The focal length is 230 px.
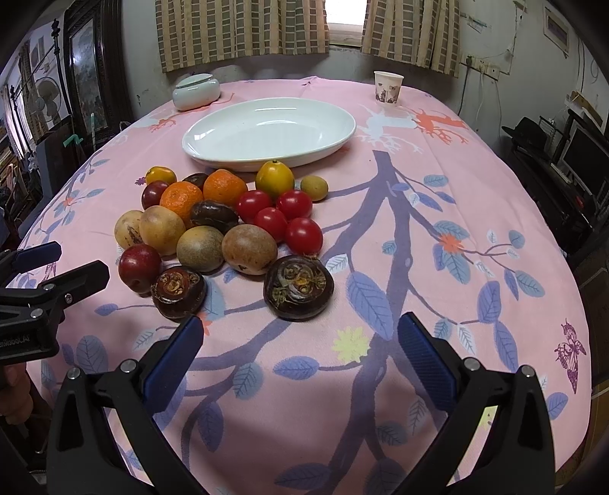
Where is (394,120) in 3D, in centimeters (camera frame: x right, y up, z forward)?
(18.5, 25.5, 38.6)

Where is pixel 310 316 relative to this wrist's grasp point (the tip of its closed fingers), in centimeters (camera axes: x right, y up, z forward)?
(0.4, -0.7, 1.8)

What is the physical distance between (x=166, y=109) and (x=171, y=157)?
1.315 feet

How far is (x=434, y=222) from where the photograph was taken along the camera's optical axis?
21.2 cm

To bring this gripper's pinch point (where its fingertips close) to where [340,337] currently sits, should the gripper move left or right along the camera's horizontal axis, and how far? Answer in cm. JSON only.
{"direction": "right", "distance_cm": 2.5}

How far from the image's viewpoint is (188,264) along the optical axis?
166 millimetres

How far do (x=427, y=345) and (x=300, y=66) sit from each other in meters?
1.274

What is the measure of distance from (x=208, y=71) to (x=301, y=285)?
139.4 cm

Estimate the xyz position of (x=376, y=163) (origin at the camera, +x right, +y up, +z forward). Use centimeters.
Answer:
(9.8, 11.2, 28.2)

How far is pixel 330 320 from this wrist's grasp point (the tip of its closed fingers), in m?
0.032

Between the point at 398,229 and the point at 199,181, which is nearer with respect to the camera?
the point at 398,229

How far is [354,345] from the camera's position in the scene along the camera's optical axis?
140 millimetres

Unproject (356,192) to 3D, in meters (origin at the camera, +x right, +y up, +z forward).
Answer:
(0.059, 0.060, 0.242)

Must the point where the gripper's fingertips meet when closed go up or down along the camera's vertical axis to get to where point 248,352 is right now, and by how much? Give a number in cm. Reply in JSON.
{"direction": "down", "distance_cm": 3.1}

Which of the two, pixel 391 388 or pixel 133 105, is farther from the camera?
pixel 133 105

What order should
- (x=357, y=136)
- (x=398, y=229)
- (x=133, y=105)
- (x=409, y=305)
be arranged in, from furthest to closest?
1. (x=133, y=105)
2. (x=357, y=136)
3. (x=398, y=229)
4. (x=409, y=305)

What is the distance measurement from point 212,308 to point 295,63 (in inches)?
48.48

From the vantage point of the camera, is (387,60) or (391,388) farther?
(387,60)

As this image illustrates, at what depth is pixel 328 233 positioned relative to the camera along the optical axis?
0.673ft

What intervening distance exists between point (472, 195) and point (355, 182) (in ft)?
0.529

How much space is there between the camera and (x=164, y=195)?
194 mm

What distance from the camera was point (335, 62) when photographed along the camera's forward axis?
87.7cm

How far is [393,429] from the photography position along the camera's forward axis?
0.099m

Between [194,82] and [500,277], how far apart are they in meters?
0.715

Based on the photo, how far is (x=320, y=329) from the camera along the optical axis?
14.9 cm

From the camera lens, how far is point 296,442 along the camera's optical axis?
0.098 metres

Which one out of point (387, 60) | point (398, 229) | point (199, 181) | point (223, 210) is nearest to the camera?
point (223, 210)
